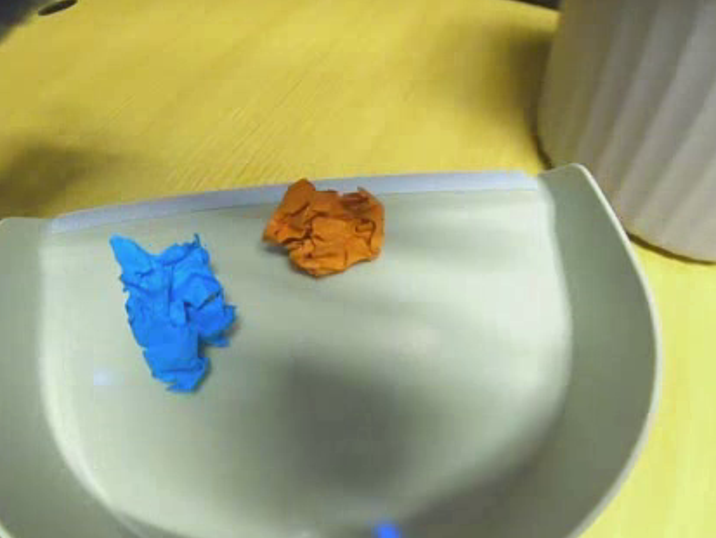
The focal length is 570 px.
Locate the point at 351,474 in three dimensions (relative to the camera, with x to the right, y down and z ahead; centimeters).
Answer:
(-0.1, 6.4, 14.4)

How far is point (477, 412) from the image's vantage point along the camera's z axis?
0.499 feet

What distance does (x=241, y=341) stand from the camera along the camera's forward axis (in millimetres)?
165

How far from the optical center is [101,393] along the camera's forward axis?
15.8cm

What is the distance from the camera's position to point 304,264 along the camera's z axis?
17.1 cm

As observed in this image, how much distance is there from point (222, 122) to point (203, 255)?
206mm

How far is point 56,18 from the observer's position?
464mm

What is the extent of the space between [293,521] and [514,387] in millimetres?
77

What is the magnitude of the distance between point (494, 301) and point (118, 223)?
0.128 meters

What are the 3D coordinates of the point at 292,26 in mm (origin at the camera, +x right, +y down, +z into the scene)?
(-48, -231, 423)

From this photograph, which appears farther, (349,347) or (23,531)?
(349,347)

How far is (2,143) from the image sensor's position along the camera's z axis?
342 mm

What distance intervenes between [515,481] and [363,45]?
37.7cm

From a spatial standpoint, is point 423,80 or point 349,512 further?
point 423,80

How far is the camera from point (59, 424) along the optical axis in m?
0.151

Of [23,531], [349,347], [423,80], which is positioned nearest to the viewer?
[23,531]

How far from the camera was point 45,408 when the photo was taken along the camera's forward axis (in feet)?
0.499

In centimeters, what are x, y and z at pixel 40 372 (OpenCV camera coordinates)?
(-10.4, 3.6, 15.9)

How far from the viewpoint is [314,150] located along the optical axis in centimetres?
32.9

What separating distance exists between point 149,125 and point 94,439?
26.5 centimetres

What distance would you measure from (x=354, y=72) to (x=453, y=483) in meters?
0.334

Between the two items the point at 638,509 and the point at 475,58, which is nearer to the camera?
the point at 638,509

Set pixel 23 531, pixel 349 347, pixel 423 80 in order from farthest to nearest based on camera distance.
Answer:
pixel 423 80
pixel 349 347
pixel 23 531
